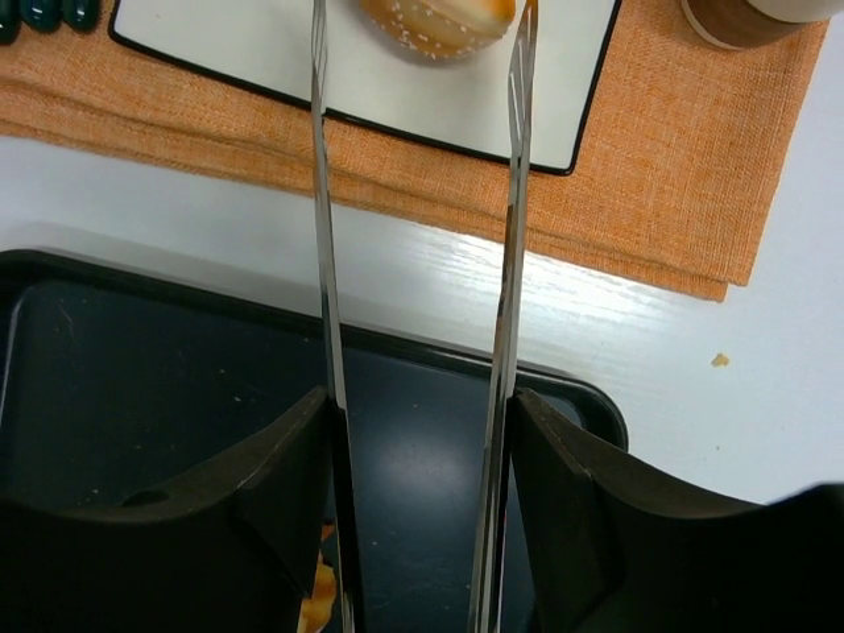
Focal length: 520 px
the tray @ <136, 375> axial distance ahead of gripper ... 7.8 centimetres
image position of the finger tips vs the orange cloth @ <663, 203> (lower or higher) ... lower
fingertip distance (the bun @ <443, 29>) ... 15.4 centimetres
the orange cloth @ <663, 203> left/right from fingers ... 12.2 centimetres right
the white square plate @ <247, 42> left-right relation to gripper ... left
